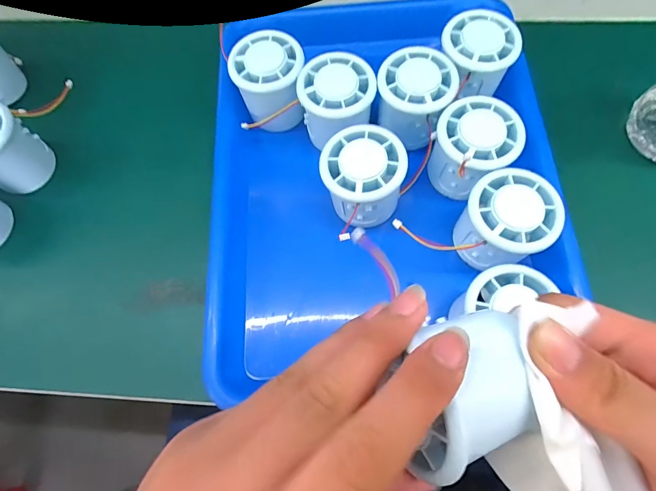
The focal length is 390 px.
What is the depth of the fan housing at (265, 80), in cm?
31.7
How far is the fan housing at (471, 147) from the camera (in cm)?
29.0
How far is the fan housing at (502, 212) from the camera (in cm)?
27.0
